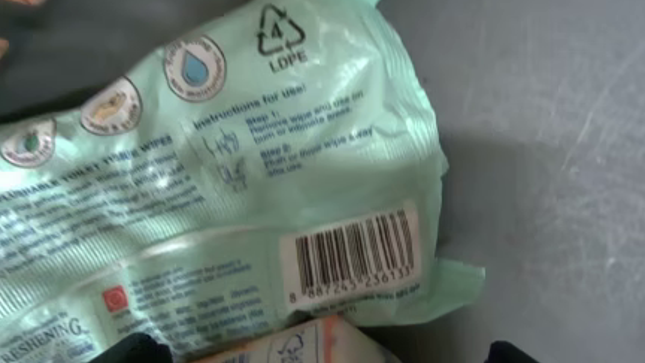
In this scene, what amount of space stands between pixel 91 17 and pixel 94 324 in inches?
2.77

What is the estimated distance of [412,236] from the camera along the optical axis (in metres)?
0.10

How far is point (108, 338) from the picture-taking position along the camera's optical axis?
10.9cm

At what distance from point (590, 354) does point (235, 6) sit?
4.64 inches

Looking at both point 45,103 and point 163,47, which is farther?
point 45,103

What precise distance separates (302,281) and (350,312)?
0.037ft

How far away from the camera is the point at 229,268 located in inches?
4.01

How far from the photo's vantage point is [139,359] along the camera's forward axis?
85mm

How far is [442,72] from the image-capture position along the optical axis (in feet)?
0.35

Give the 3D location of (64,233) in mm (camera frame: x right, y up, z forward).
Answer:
(-55, -11, 103)

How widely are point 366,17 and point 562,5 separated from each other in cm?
4.2

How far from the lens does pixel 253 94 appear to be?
0.09m

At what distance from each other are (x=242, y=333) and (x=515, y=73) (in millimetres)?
80

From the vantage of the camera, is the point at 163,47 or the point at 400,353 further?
the point at 400,353

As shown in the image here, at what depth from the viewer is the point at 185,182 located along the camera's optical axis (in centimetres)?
9.9

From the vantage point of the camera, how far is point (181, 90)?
0.302ft

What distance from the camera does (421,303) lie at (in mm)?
98

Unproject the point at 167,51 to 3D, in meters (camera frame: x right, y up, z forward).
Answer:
(-0.029, 0.024, 0.092)

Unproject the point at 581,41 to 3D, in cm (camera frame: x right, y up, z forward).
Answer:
(5.4, 2.9, 10.1)

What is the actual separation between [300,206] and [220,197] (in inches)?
0.67

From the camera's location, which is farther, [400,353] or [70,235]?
[400,353]
